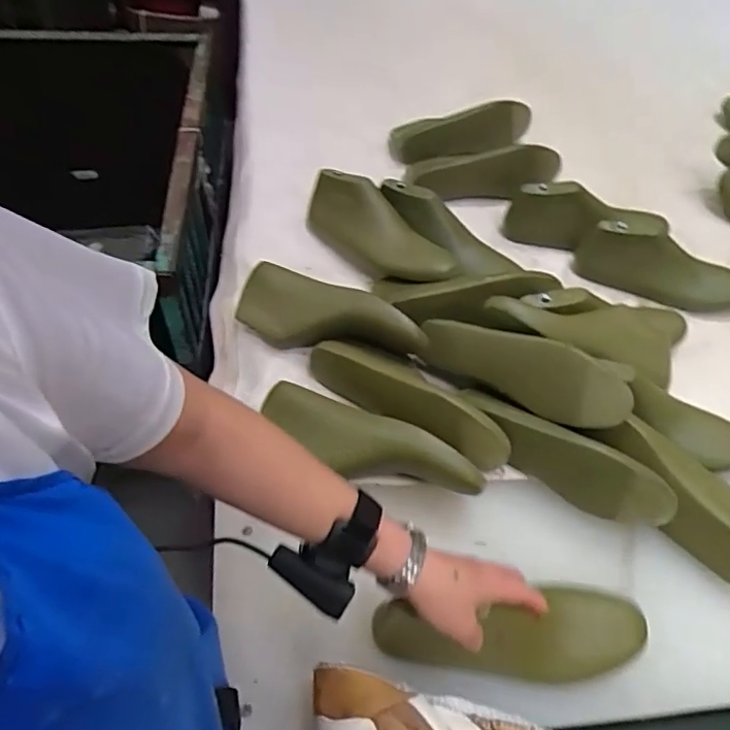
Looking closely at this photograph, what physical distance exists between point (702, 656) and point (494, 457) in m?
0.264

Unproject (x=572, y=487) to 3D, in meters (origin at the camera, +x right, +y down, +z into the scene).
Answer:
(0.217, 0.128, 0.630)

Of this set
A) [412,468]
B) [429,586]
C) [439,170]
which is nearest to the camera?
[429,586]

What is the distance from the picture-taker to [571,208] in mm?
838

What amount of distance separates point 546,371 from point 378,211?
0.306 meters

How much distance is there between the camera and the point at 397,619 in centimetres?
52.9

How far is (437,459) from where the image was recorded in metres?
0.582

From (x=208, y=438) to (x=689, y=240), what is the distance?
83.9 centimetres

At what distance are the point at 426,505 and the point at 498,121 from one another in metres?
0.641

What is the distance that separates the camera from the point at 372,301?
0.666m

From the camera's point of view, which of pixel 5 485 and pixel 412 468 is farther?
pixel 412 468

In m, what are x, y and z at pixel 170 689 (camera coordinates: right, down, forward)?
(-0.077, 0.129, 0.239)

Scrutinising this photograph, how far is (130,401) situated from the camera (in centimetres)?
29.7

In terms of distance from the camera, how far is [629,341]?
713mm

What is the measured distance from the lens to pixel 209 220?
3.628ft

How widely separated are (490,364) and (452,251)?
20.5 cm

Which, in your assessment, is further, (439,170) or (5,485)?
(439,170)

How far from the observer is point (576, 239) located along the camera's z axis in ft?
2.793

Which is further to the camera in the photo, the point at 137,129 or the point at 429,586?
the point at 137,129

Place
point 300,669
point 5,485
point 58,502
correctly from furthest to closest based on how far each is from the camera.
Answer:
1. point 300,669
2. point 58,502
3. point 5,485

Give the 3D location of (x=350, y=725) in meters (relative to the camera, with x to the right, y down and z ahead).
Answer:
(-0.011, 0.260, 0.435)

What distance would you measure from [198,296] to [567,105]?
1.224 metres

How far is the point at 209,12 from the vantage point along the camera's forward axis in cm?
186.2
